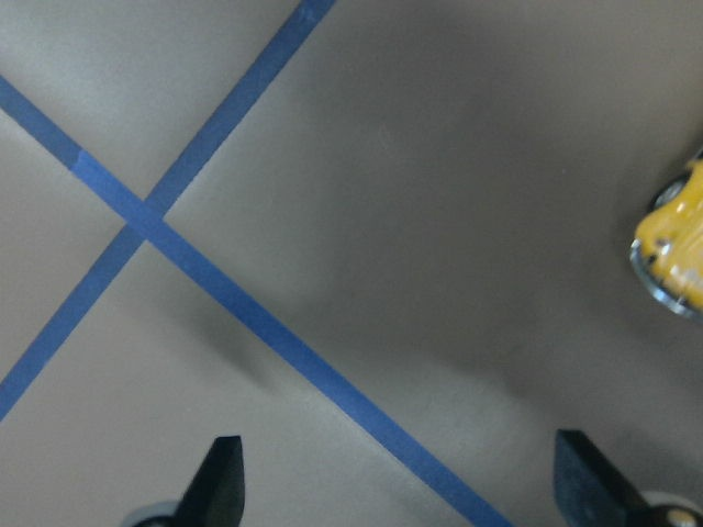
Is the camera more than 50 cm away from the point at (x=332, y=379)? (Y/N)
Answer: N
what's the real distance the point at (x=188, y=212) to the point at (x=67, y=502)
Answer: ~12.7 cm
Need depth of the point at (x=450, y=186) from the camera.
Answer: ~18.7 cm
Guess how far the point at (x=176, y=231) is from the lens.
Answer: ~19.5 cm
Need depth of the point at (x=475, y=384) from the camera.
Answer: ~18.9 cm
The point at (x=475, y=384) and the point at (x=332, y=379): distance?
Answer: ~5.3 cm
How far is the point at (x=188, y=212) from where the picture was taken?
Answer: ~19.5 cm
